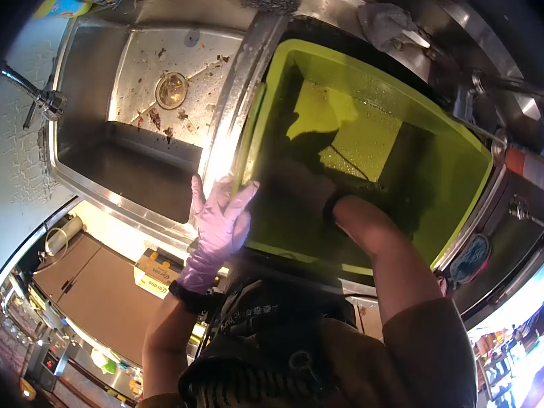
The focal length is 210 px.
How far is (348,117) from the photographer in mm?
483

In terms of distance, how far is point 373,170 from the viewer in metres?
0.537

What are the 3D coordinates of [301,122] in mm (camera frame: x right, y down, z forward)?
(72, -206, 499)

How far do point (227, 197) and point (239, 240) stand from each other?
73 mm

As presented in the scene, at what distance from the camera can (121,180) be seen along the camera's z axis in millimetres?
483

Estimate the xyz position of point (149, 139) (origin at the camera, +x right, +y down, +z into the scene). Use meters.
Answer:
(-0.450, -0.237, 0.646)

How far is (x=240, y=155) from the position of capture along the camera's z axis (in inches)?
10.78

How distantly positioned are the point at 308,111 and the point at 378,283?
42.1cm

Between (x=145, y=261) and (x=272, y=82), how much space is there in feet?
5.104

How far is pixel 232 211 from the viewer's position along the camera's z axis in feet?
0.973

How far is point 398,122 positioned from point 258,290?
0.547 m

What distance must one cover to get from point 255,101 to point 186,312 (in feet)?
1.064

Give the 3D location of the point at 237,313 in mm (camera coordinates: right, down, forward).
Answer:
(-66, 201, 344)

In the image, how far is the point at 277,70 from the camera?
22.6 cm

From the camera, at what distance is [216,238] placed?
1.062ft

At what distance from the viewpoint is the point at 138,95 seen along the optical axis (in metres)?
0.488

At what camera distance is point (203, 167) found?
1.050ft
